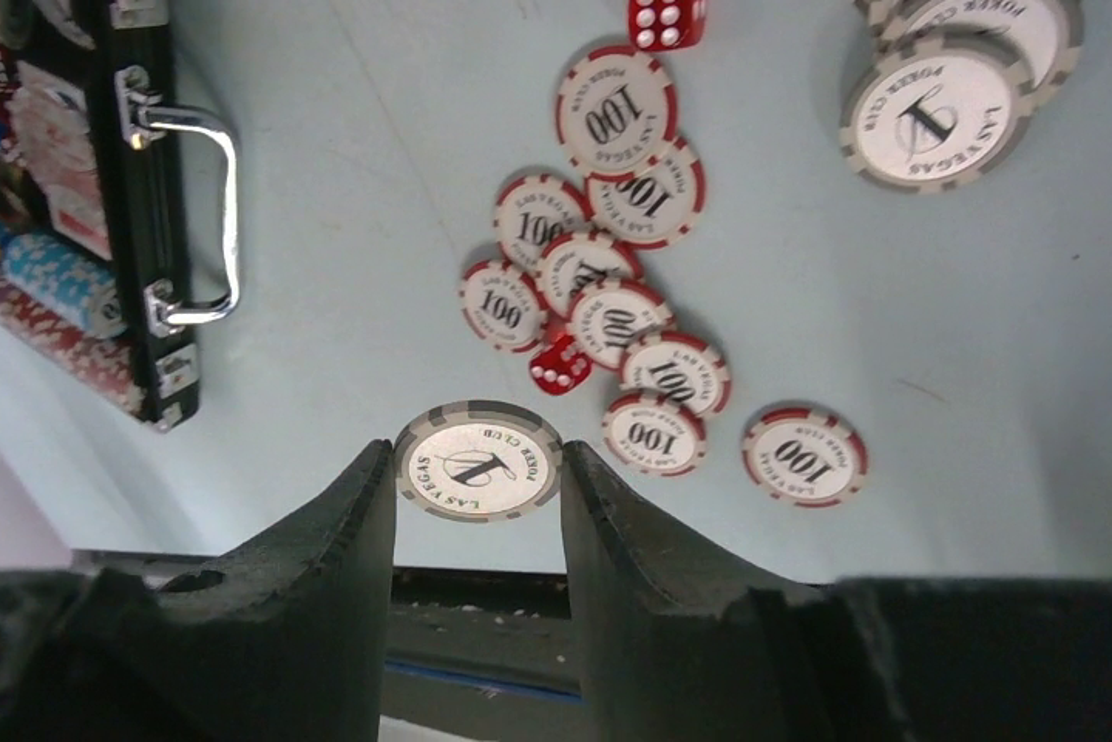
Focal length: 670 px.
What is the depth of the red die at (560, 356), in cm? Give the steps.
Actual span ≈ 2.1 cm
Endpoints: (532, 378), (576, 345)
Span in the image = √((576 - 532)² + (378 - 345)²) = 55 px
Depth = focal length · actual span / span in the image = 670 · 2.1 / 55 = 25.6 cm
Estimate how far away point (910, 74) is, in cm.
15.8
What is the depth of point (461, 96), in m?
0.23
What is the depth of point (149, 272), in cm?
33.0
